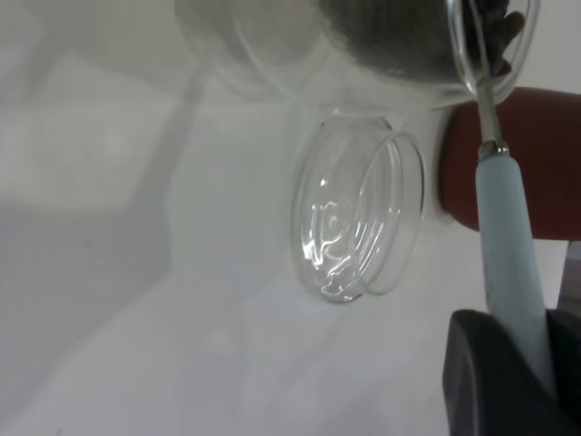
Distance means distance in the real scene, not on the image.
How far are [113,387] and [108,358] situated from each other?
1.0 centimetres

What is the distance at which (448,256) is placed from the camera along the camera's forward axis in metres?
0.394

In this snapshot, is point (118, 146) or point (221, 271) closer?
point (118, 146)

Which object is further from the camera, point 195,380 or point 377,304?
point 377,304

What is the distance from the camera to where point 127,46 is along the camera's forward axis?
14.9cm

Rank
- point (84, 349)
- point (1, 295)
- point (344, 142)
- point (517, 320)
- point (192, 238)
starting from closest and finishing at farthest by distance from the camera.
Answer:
point (517, 320) < point (1, 295) < point (84, 349) < point (192, 238) < point (344, 142)

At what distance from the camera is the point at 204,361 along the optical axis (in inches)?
7.88

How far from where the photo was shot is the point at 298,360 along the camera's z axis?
0.831ft

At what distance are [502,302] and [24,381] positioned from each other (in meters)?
0.118

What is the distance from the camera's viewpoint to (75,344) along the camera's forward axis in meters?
0.154

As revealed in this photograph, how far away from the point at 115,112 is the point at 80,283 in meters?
0.047

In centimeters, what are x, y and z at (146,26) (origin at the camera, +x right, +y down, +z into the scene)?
(-4.1, -5.4, 15.3)

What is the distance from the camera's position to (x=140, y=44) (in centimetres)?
15.2

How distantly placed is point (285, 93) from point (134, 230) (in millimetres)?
81

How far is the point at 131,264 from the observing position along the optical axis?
0.540ft

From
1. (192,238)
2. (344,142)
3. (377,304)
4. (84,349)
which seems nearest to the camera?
(84,349)

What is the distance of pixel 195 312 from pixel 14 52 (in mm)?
99

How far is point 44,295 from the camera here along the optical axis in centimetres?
14.4

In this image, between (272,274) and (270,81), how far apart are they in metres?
0.076

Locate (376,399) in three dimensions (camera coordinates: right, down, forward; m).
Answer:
(0.048, 0.105, 0.336)

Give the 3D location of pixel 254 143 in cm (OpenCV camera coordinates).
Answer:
(-1.5, -2.9, 19.9)

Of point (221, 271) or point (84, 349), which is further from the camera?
point (221, 271)

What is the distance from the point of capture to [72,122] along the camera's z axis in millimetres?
141
